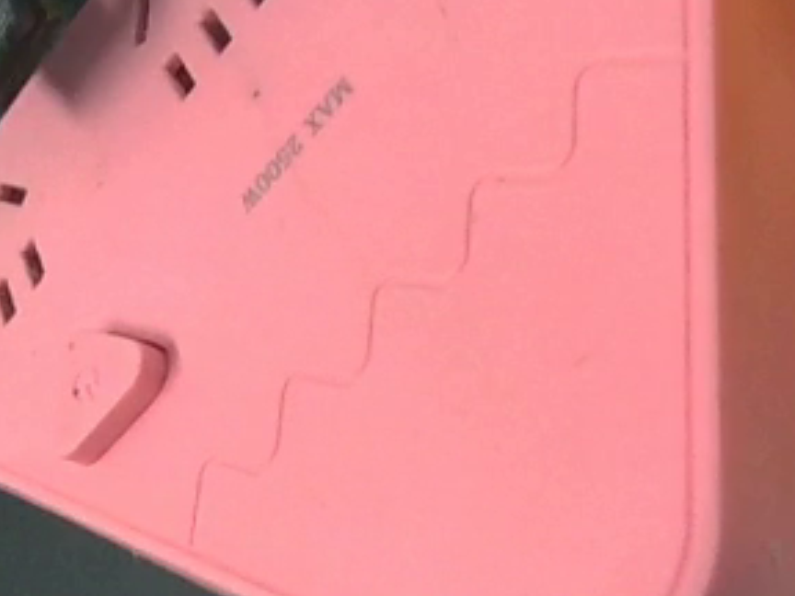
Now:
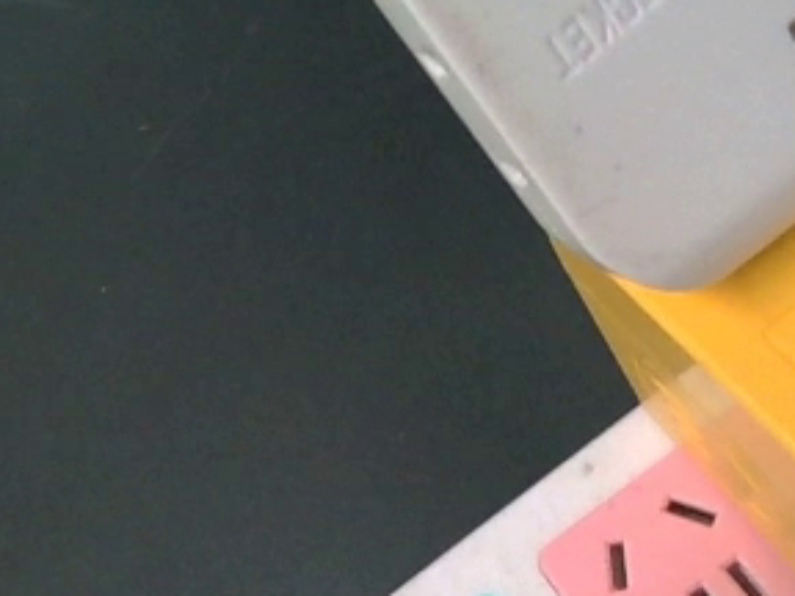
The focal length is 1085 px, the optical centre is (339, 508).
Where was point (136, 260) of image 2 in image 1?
hidden
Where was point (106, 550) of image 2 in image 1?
hidden
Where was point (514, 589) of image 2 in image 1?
hidden
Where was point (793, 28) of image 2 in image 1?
out of view
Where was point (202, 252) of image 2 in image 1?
out of view
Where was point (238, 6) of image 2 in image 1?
out of view
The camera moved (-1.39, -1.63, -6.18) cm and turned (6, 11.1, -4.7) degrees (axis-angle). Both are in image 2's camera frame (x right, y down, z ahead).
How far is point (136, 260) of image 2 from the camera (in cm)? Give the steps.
In image 1: hidden, so can't triangulate
Estimated depth ≈ 29.2 cm
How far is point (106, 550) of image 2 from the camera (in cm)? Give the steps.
In image 1: hidden, so can't triangulate
Estimated depth ≈ 25.9 cm
